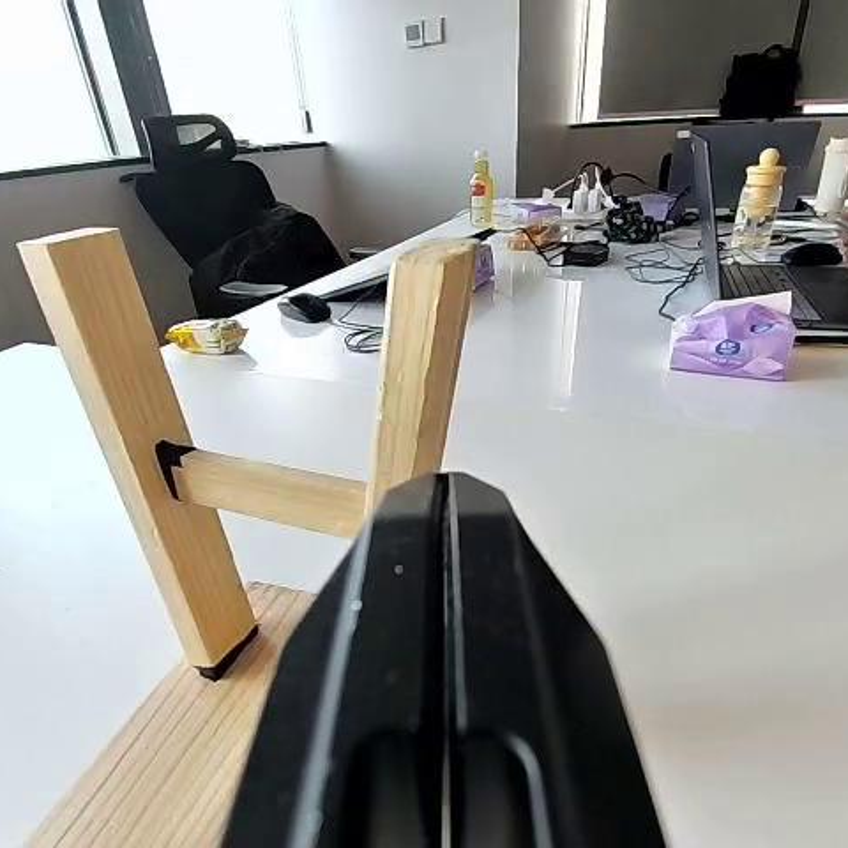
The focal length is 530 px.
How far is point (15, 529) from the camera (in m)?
0.433
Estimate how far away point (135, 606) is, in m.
0.356
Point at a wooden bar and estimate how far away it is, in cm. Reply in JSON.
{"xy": [80, 272], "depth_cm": 20.6}
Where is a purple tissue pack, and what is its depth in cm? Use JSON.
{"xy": [744, 336], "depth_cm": 59.1}
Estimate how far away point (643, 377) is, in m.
0.626
